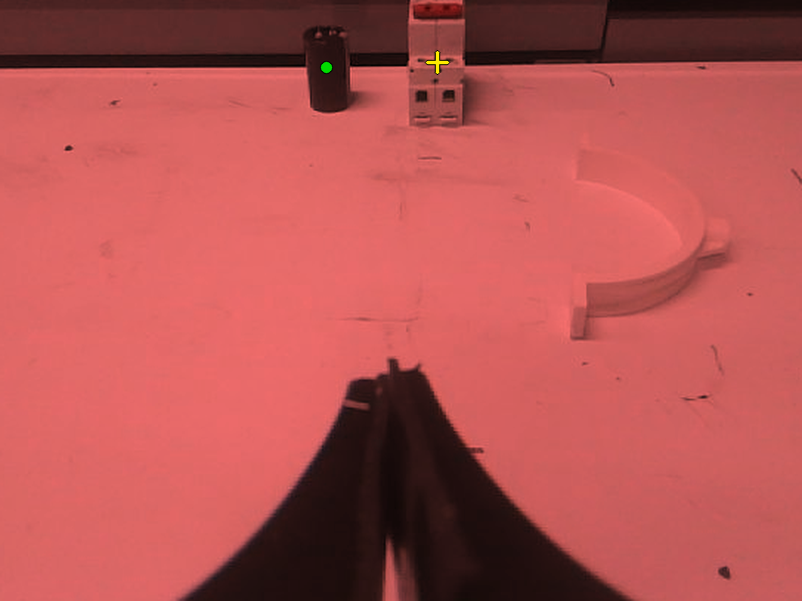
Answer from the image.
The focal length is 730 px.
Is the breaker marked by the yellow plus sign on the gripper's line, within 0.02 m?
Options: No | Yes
No
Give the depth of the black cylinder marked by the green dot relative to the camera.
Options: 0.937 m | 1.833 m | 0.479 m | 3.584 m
0.479 m
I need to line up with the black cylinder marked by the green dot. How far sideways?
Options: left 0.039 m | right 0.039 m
left 0.039 m
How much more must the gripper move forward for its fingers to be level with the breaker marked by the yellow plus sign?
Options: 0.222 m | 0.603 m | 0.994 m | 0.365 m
0.365 m
